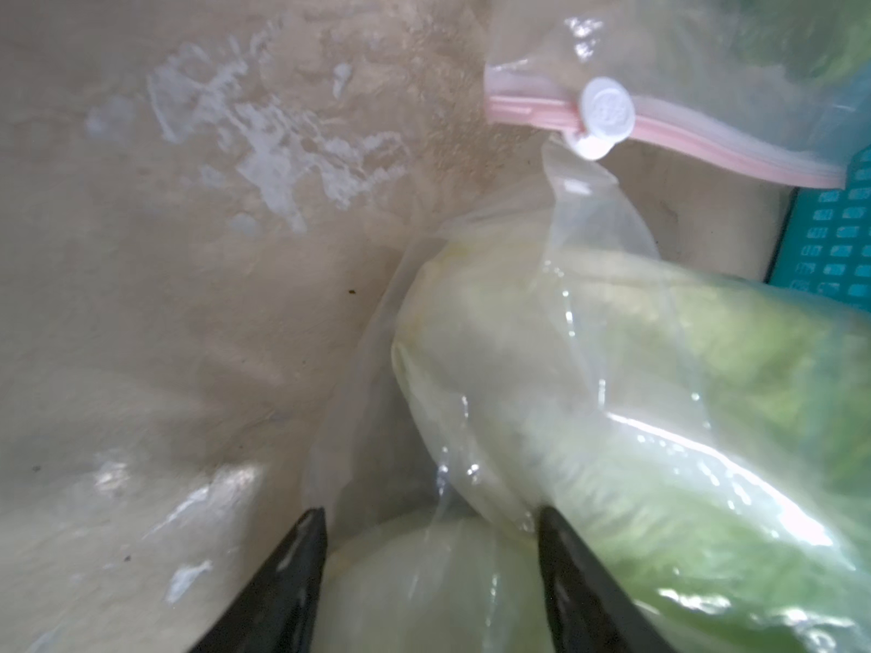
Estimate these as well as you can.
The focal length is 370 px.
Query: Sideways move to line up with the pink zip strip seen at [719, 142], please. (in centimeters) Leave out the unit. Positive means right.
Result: +8.0
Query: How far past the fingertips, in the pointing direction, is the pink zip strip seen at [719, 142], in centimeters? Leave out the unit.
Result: 4.9
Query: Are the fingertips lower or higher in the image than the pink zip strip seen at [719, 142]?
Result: lower
